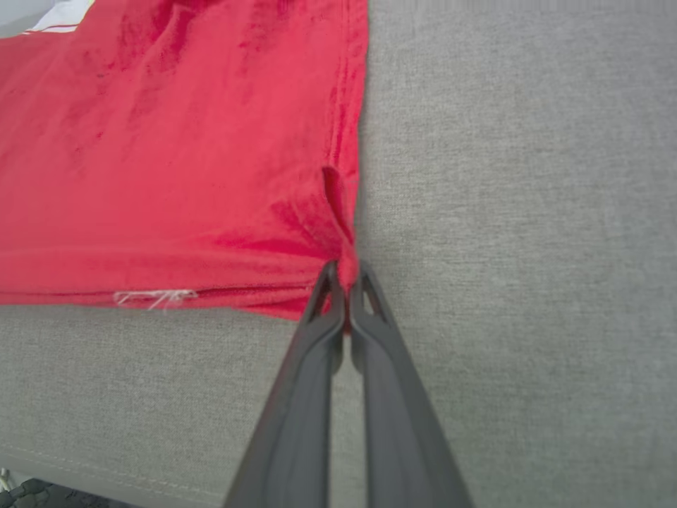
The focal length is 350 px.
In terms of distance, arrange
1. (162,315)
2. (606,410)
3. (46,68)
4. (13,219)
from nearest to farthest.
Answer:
(606,410) → (162,315) → (13,219) → (46,68)

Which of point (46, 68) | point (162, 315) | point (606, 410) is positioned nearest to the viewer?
point (606, 410)

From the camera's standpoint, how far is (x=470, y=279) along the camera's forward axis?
0.16 m

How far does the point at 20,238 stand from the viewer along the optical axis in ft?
0.72

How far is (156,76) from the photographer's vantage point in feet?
0.79

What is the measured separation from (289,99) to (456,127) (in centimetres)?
9.9

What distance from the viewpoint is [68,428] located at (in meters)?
0.19

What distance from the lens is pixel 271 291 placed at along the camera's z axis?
16.6cm

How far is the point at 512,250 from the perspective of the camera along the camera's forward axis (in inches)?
6.10

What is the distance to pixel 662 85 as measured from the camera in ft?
0.54

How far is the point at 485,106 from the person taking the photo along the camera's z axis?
7.08 inches

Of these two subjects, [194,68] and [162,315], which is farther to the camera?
[194,68]

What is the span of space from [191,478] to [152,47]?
0.28 meters

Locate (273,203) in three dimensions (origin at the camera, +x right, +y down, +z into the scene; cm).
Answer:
(-3.4, -2.6, 18.0)

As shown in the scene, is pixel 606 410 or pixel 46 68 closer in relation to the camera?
pixel 606 410

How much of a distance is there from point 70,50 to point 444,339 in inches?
13.63

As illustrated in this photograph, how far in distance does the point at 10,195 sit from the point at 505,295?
1.051 feet

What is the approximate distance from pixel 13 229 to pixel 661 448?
0.36 metres

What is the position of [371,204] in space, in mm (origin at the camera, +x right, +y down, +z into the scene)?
(17, -25, 176)

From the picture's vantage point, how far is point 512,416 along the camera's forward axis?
13.8 cm

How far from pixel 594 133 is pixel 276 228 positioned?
161 millimetres

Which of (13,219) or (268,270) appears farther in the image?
(13,219)

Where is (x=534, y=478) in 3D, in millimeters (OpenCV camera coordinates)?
(76, 87, 131)
